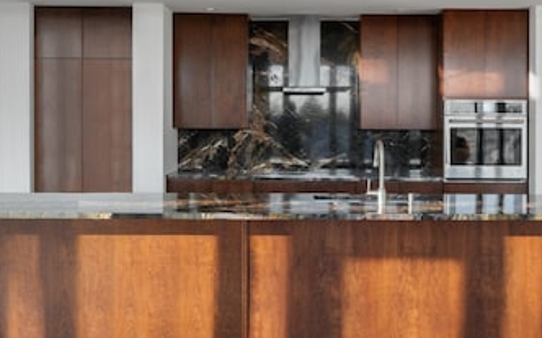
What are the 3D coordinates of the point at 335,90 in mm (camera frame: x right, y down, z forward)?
(599, -733, 7372)

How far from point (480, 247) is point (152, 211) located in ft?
5.29

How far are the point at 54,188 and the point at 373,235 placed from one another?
3.47 meters

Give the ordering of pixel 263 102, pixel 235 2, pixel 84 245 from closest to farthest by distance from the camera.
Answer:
pixel 84 245
pixel 235 2
pixel 263 102

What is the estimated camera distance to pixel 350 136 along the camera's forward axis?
7.42 m

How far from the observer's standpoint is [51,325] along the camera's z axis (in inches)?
153

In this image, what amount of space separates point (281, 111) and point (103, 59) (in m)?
1.78

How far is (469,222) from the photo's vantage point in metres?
3.93

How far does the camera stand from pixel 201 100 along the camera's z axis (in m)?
6.93

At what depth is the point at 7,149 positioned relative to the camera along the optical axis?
631 cm

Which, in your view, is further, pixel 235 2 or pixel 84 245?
pixel 235 2

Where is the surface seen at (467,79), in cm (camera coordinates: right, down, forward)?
(163, -75, 661)

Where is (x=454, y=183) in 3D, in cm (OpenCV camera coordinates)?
(152, 12, 663)

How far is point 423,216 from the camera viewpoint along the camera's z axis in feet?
11.6

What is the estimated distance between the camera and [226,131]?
7301 mm

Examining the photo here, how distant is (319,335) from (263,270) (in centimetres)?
42

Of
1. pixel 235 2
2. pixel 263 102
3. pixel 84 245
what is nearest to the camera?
pixel 84 245

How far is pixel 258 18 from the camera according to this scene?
717 cm

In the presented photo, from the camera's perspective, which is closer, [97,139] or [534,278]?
[534,278]

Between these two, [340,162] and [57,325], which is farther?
[340,162]

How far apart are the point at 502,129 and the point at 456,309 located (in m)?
3.00

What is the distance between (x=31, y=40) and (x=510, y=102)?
13.0 ft

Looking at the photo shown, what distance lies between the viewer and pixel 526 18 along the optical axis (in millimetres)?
6540
